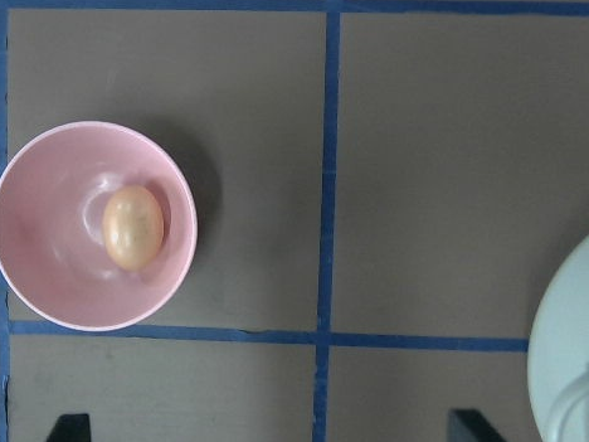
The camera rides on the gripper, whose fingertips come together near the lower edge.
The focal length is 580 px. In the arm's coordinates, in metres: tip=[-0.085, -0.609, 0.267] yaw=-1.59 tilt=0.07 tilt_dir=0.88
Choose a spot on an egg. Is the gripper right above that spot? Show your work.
Egg: at (134, 217)
Spot straight below the gripper: (258, 272)
Offset right in the picture ≈ -0.084 m
Offset up in the picture ≈ 0.043 m
Picture right, in the arm's axes = (cos(yaw), sin(yaw)) = (cos(-1.59), sin(-1.59)) = (-0.019, -1.000)
Picture up, in the arm's axes = (-sin(yaw), cos(yaw)) = (1.000, -0.019)
Move = offset right × picture right + offset up × picture up = -0.084 × (-0.019, -1.000) + 0.043 × (1.000, -0.019) = (0.045, 0.083) m
Goal = tip + move = (-0.085, -0.609) + (0.045, 0.083) = (-0.040, -0.526) m
Distance to move = √(0.045² + 0.083²) = 0.094 m
Lined up (within 0.02 m)? 0.094 ≥ 0.02, so no
